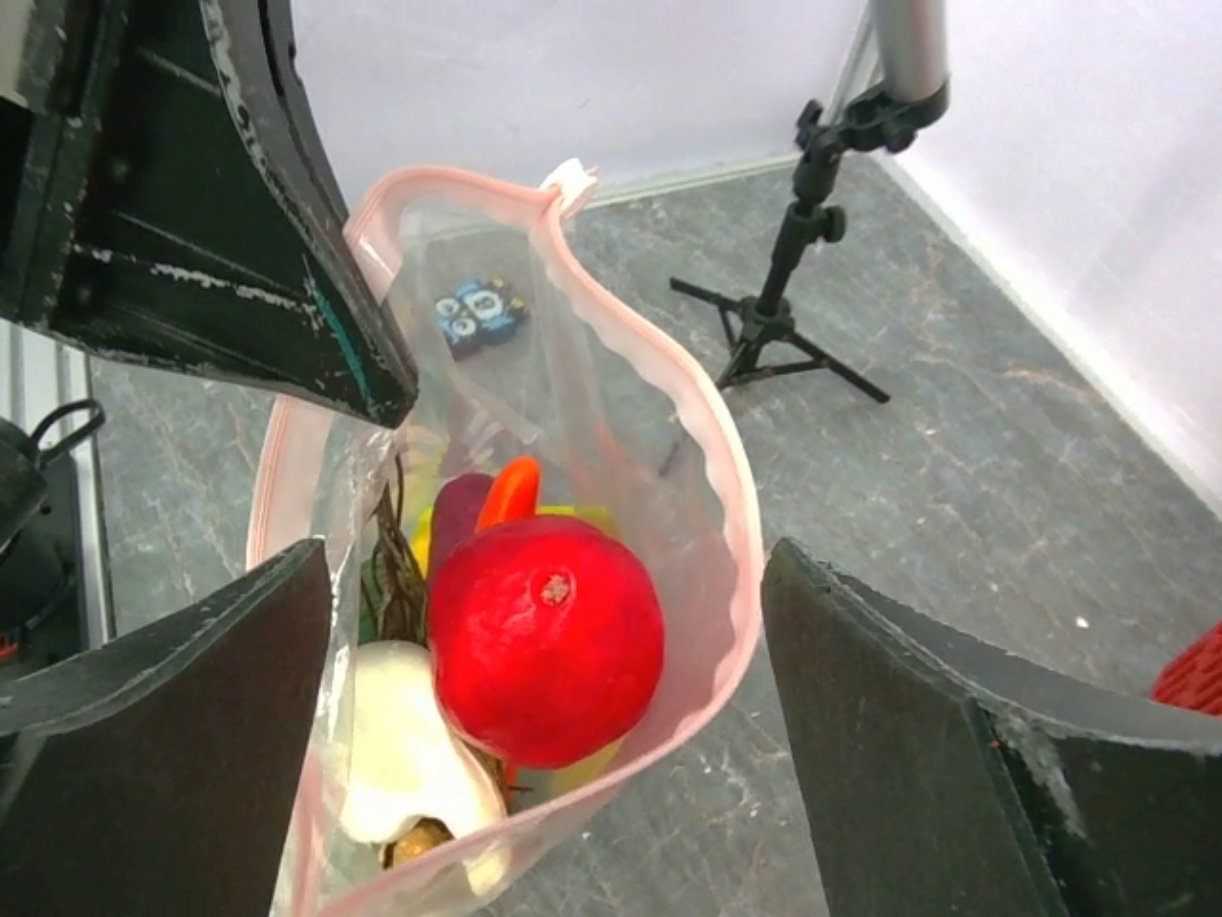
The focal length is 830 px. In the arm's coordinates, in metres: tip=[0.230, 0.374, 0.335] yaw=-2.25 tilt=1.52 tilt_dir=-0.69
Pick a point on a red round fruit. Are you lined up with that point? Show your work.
Red round fruit: pixel (545, 625)
Where the gripper would land, going straight down: (525, 716)
Error right in the picture ~ 0.004 m
Error up in the picture ~ 0.019 m
Picture right, in the arm's axes = (cos(yaw), sin(yaw)) = (cos(-2.25), sin(-2.25)) = (-0.628, -0.778)
Picture up, in the arm's axes = (-sin(yaw), cos(yaw)) = (0.778, -0.628)
Move = error right * picture right + error up * picture up = 0.004 * (-0.628, -0.778) + 0.019 * (0.778, -0.628) = (0.012, -0.015) m
Goal = tip + move = (0.230, 0.374) + (0.012, -0.015) = (0.242, 0.359) m
Distance to move = sqrt(0.012**2 + (-0.015)**2) = 0.019 m
Lined up (within 0.02 m)? 0.019 < 0.02, so yes
